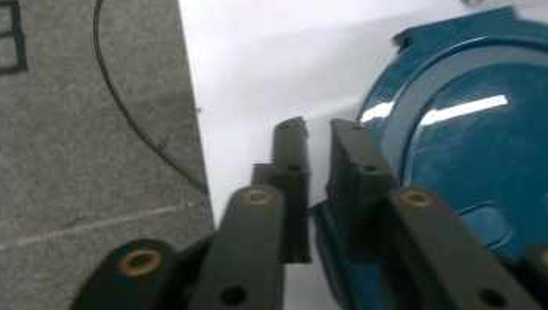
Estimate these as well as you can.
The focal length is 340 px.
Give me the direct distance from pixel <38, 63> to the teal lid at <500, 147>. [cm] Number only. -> 101.9
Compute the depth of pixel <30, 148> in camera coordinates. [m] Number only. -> 0.818
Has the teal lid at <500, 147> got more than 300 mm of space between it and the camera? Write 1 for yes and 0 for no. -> 0
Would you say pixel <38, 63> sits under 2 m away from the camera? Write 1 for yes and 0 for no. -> 1
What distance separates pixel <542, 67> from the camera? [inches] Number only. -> 4.8
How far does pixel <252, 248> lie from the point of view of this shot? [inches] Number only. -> 2.4
